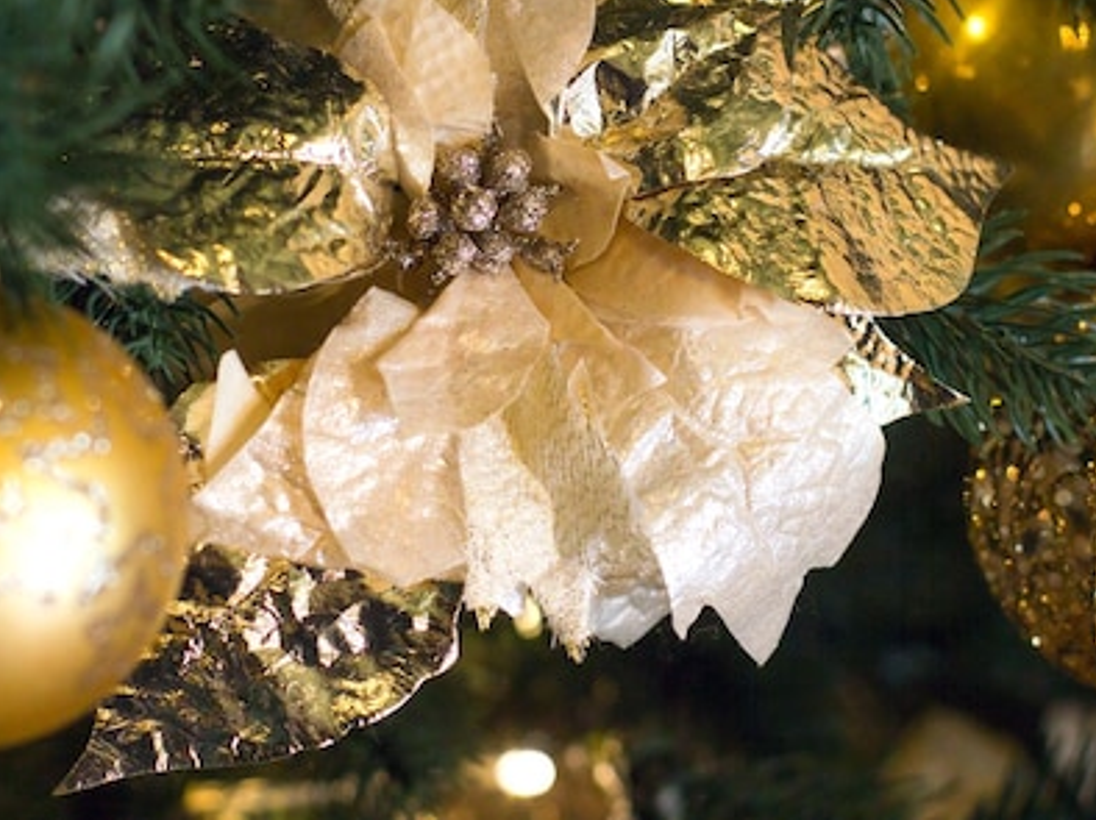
**Question:** Range to the cream petal located at x=379, y=454 (inches)? Round it. Number only.
**Answer:** 15

**Question:** How far off is the spot at pixel x=296, y=257 from whoever took this picture (inches)? Round it. Number only.
**Answer:** 14

**Question:** Work out how far the gold leaf decoration located at x=780, y=162 is from the camera's viewpoint. (in inches) Round it. Number only.
**Answer:** 16

